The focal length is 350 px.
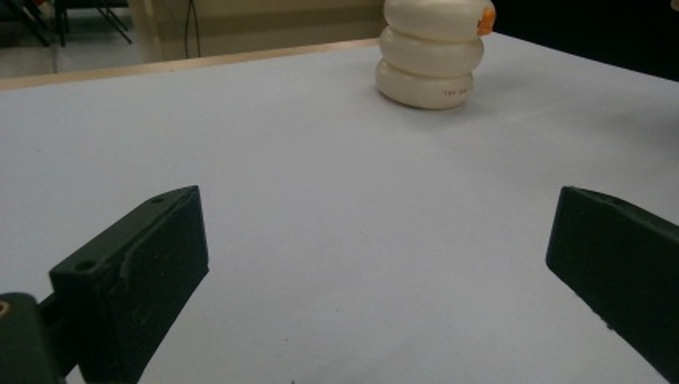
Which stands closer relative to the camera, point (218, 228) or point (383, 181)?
point (218, 228)

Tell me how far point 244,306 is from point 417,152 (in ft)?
0.600

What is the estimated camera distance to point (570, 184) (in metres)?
0.262

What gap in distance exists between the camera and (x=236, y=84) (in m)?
0.369

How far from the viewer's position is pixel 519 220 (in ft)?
0.732

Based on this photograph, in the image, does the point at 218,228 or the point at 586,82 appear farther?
the point at 586,82

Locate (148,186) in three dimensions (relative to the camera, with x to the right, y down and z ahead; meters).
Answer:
(-0.122, -0.004, 0.220)

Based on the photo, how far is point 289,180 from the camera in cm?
23.8

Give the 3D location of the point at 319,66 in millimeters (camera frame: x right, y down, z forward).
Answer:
(-25, -158, 436)

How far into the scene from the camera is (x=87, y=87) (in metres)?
0.332

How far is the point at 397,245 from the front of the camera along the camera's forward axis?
197mm

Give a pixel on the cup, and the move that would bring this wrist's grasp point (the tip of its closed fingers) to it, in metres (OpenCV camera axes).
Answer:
(433, 55), offset (0.075, -0.131, 0.199)

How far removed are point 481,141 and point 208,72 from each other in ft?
0.977

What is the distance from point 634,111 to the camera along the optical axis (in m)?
0.394

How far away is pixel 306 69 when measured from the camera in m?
0.421

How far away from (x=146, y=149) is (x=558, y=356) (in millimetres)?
278

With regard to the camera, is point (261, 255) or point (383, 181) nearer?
point (261, 255)

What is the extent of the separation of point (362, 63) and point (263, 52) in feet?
0.527
